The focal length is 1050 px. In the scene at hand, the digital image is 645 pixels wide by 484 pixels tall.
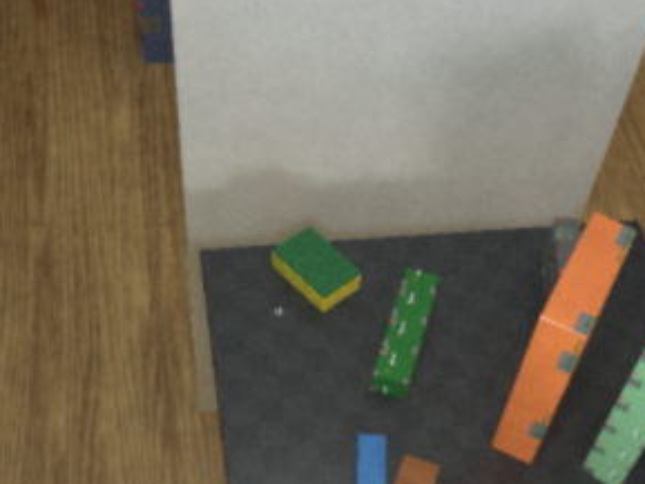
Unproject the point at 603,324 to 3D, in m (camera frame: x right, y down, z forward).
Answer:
(0.410, 0.118, 1.505)

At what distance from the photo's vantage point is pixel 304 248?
59.66 inches

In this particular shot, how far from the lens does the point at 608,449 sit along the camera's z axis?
128.4 cm

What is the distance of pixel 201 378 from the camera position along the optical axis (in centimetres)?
212.2

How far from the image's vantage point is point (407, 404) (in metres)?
1.395

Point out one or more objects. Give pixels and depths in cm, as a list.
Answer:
- block [371, 473]: 130.3 cm
- box [563, 335]: 114.5 cm
- cube [414, 482]: 126.7 cm

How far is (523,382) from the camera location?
1236 millimetres

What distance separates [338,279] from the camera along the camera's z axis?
148.2 cm

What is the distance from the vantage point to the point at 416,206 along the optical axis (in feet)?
5.982

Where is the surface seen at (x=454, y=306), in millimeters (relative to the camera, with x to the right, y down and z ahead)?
(189, 92, 1509)

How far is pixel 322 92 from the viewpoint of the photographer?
160.1 centimetres
